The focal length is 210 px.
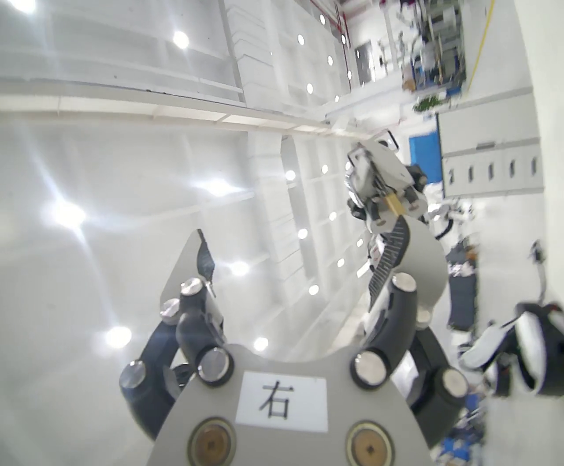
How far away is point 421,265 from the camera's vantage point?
9.6cm

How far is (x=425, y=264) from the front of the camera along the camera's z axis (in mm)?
96

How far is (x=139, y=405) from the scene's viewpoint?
2.56 inches

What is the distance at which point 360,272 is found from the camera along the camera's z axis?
6740mm

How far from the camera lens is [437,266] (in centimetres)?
9.5

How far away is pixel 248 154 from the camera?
3863mm

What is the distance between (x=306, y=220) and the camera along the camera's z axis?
16.658 feet

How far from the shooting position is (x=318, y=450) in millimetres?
48
